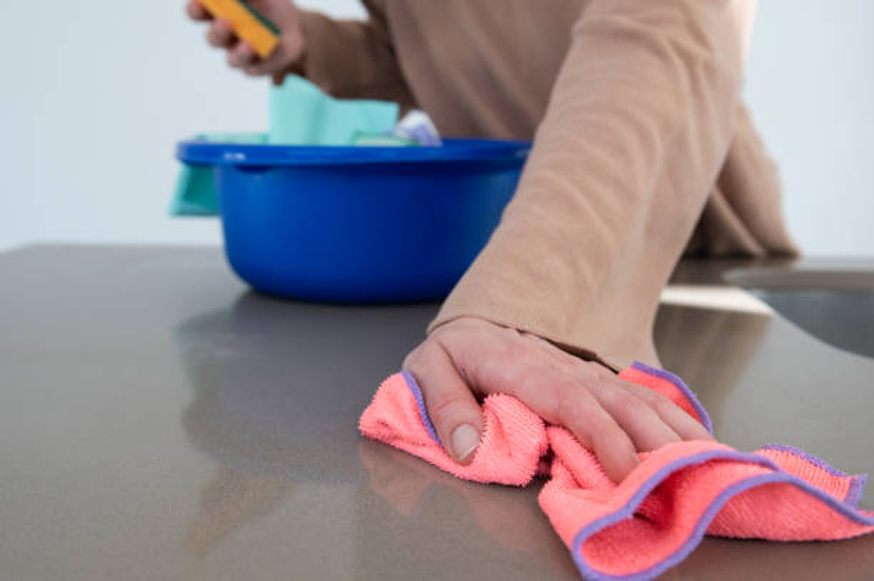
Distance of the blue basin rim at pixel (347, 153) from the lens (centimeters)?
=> 115.9
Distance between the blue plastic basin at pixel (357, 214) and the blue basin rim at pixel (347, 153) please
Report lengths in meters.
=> 0.074
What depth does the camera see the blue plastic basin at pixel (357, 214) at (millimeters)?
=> 1209
